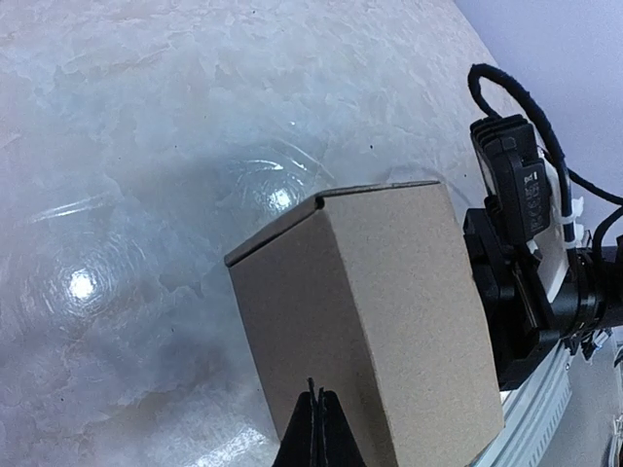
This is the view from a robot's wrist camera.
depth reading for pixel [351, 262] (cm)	9.7
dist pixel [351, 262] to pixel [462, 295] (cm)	5.0
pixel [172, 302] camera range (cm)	16.3
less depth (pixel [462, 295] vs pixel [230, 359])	pixel [462, 295]
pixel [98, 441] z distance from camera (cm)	12.3
